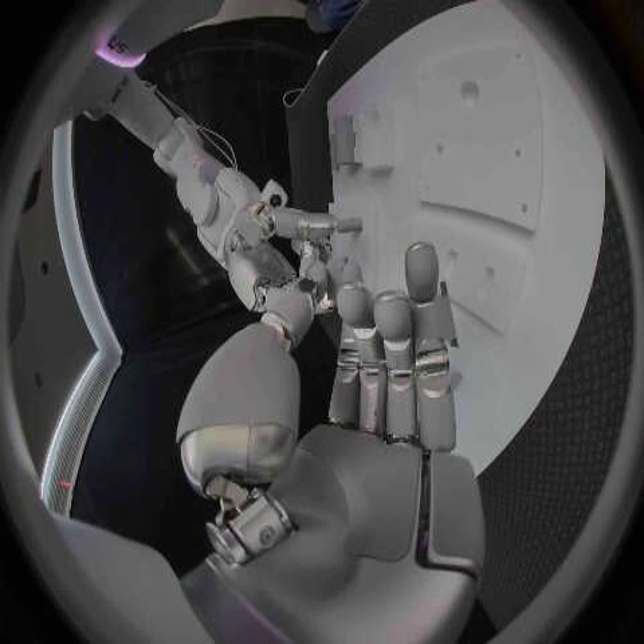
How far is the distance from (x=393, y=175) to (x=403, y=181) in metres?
0.017

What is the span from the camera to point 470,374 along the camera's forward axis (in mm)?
138

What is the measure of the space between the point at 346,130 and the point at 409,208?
0.429 ft

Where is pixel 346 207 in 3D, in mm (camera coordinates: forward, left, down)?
(264, -33, -146)

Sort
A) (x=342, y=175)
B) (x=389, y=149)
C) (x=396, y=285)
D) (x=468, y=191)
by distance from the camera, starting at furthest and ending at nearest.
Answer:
(x=342, y=175) > (x=396, y=285) > (x=389, y=149) > (x=468, y=191)

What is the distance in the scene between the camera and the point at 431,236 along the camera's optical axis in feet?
0.481

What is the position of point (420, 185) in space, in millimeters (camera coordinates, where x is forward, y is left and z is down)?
(141, -91, -105)

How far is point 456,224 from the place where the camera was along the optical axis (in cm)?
12.3

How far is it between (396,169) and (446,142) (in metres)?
0.071

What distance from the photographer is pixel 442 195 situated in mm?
123

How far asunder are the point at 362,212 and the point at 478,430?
253mm

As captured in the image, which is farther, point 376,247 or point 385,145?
point 376,247

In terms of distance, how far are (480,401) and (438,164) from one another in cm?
17.9

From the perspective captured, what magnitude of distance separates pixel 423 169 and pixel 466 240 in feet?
0.226

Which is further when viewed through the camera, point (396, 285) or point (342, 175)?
point (342, 175)

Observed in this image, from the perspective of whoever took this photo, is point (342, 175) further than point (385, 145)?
Yes

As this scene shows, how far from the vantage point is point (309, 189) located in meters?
0.446

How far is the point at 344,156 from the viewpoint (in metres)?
0.212

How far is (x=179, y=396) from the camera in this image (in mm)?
846

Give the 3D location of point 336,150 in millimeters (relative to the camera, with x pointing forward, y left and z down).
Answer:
(225, -16, -205)

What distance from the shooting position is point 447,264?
13.5 centimetres

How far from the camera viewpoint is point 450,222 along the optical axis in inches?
5.04

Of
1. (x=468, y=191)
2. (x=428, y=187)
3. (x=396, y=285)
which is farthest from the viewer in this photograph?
(x=396, y=285)
